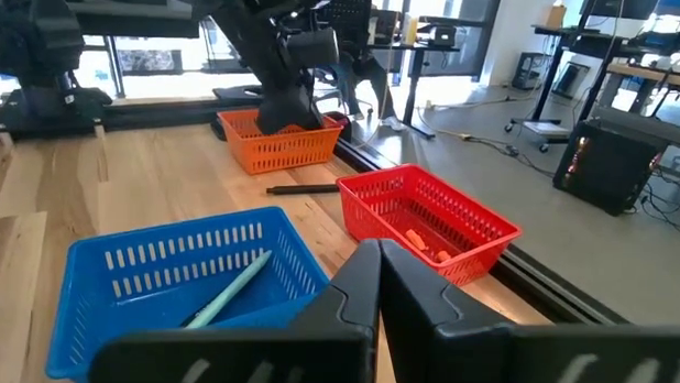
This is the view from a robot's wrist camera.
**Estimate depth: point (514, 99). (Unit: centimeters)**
I'd estimate 488.7 centimeters.

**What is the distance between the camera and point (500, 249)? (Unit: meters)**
Depth: 0.319 meters.

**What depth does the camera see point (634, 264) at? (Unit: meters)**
Maybe 1.862 meters.

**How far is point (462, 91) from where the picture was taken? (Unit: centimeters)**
Depth: 479.7 centimeters.

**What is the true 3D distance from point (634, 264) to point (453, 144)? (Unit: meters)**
It comes to 1.646 meters.

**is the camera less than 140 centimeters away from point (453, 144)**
no

